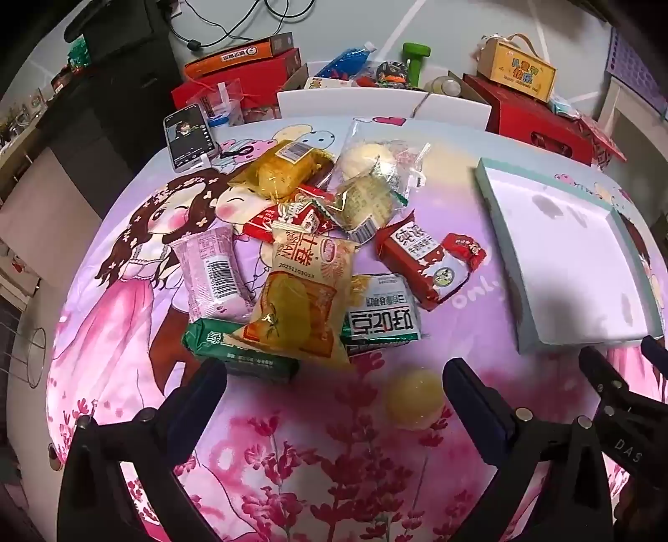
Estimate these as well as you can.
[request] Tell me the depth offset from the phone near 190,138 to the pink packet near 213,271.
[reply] Just about -14.0cm.
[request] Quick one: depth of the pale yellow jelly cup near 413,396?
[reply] Approximately 15.9cm.
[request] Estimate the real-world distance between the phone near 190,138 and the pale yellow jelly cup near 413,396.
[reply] It's about 46.1cm.
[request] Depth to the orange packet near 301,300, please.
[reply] About 13.2cm.
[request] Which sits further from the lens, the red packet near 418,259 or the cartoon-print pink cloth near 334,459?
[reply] That would be the red packet.
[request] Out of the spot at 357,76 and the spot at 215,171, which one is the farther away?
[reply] The spot at 357,76 lies farther out.
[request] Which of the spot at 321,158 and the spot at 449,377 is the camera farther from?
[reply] Looks like the spot at 321,158.
